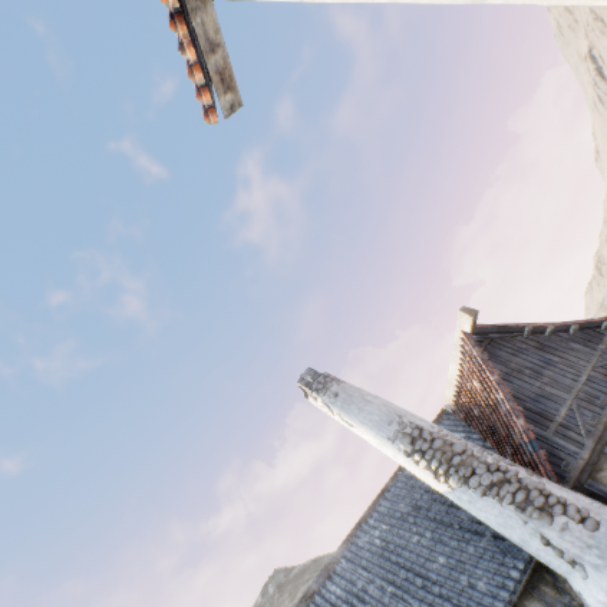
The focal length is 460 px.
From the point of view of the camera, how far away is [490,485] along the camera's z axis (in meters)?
7.25

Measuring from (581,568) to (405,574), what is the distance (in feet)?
9.91

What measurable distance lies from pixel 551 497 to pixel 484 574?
5.70 feet

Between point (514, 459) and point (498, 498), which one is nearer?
point (498, 498)

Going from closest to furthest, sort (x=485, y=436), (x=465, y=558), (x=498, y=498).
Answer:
(x=498, y=498)
(x=465, y=558)
(x=485, y=436)

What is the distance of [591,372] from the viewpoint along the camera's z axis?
900 centimetres

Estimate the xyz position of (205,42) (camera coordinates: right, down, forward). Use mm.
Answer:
(-803, -2044, 3936)

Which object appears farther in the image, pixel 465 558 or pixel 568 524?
pixel 465 558

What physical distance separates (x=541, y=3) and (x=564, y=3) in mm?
113

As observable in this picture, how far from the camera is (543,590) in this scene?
711cm

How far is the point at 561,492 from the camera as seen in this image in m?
7.03

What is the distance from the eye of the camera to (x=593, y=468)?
7826mm

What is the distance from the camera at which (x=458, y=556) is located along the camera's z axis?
313 inches

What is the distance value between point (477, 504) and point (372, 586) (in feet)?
9.36

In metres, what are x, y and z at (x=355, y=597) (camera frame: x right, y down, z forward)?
(1.01, 5.79, 8.39)

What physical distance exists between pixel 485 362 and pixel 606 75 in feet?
263

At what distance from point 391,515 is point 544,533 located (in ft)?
12.2

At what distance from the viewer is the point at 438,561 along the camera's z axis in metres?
8.09

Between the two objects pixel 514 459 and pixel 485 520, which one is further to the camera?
pixel 514 459

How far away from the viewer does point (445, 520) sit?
8790 millimetres

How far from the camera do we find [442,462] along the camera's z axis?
7.70 meters

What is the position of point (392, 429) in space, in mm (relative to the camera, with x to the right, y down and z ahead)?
(1601, 2373, 8280)

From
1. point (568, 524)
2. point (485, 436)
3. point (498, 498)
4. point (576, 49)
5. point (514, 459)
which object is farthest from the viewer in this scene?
point (576, 49)
